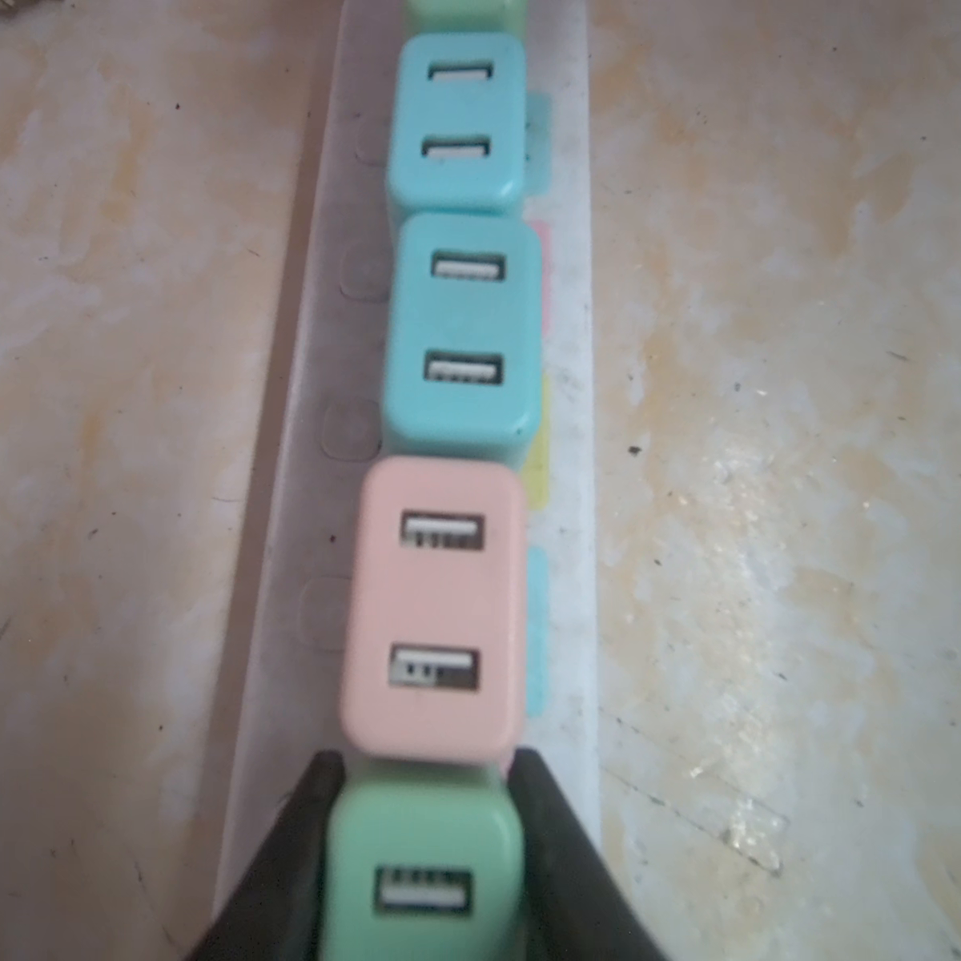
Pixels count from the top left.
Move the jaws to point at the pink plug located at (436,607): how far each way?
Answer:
About 0.2 centimetres to the right and 4.0 centimetres up.
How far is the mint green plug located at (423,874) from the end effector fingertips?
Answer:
Estimated at 2.6 centimetres.
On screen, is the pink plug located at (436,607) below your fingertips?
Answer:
No.
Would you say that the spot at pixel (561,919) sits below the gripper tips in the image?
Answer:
Yes.
